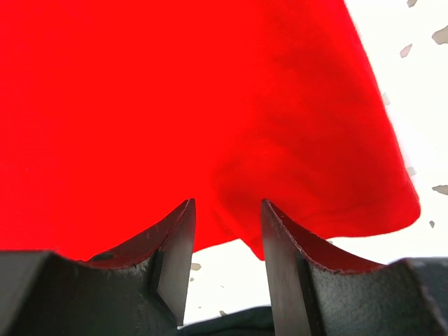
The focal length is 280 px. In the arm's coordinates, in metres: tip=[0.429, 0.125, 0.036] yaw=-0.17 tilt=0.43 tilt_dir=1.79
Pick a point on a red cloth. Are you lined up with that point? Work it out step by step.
Red cloth: at (142, 106)
Where the gripper would land: (234, 183)
Error right in the image: about -0.053 m
Error up in the image: about 0.045 m
Image right, in the arm's axes = (cos(yaw), sin(yaw)) = (cos(-0.17), sin(-0.17)) = (0.986, -0.169)
Image up, in the arm's axes = (-sin(yaw), cos(yaw)) = (0.169, 0.986)
Move = error right * image right + error up * image up = -0.053 * (0.986, -0.169) + 0.045 * (0.169, 0.986) = (-0.045, 0.053) m
Target = tip + move = (0.429, 0.125) + (-0.045, 0.053) = (0.384, 0.178) m
Distance to move = sqrt((-0.045)^2 + 0.053^2) = 0.070 m
Lined up (within 0.02 m)? 0.070 >= 0.02, so no
